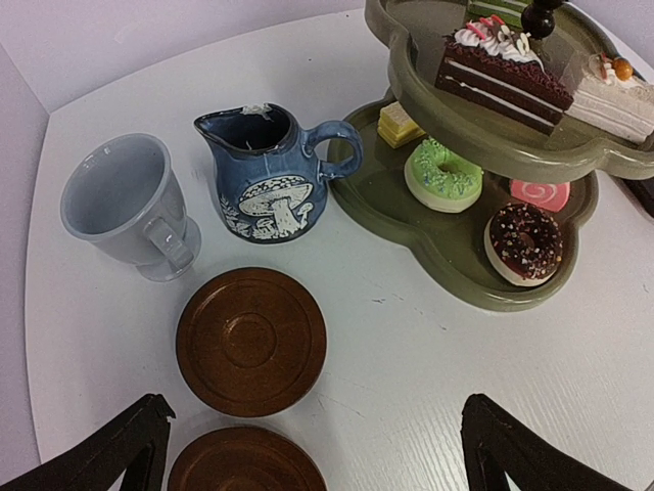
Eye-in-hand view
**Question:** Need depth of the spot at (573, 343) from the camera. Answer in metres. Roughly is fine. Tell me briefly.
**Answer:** Relative to the camera, the spot at (573, 343) sits at a depth of 0.22 metres.

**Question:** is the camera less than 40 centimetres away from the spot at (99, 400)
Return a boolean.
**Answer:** true

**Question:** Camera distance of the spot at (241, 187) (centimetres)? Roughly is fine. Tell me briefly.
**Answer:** Seen from the camera, the spot at (241, 187) lies at a depth of 23 centimetres.

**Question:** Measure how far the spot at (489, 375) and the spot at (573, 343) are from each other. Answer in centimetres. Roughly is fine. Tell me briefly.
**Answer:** The distance from the spot at (489, 375) to the spot at (573, 343) is 8 centimetres.

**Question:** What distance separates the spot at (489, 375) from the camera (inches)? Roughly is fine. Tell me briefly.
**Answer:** From where the picture was taken, the spot at (489, 375) is about 9 inches away.

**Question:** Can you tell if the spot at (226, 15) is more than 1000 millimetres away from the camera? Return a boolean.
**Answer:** false

